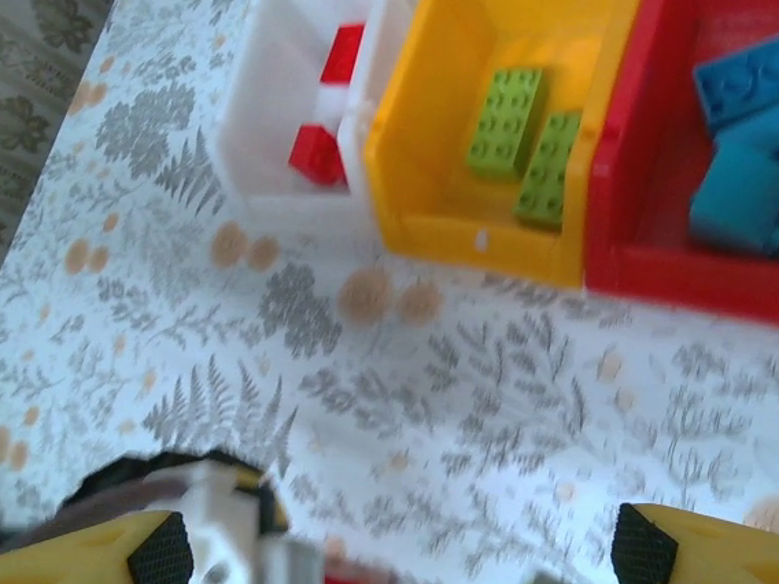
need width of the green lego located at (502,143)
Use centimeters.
3.3 centimeters or so.
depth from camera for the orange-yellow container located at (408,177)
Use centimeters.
Close to 31.1 centimeters.
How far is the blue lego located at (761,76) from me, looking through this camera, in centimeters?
I'd estimate 25.0 centimeters.
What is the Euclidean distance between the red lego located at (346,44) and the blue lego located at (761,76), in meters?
Close to 0.266 meters.
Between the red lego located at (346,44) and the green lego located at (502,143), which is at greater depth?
The red lego.
